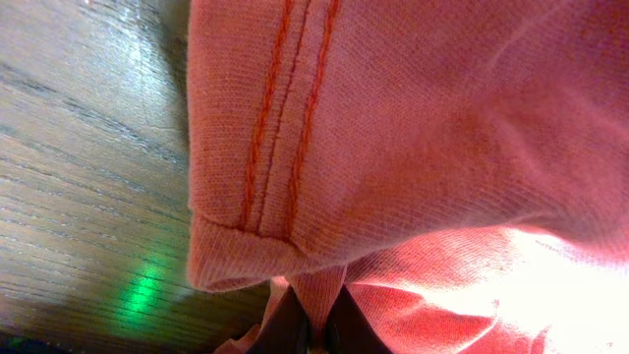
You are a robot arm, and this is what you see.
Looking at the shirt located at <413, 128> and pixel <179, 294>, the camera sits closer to the shirt located at <413, 128>.
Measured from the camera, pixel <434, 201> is 6.3 cm away.
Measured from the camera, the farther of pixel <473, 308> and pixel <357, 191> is pixel <473, 308>.
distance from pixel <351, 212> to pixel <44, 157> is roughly 7.0 cm
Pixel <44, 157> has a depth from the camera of 7.1 cm.
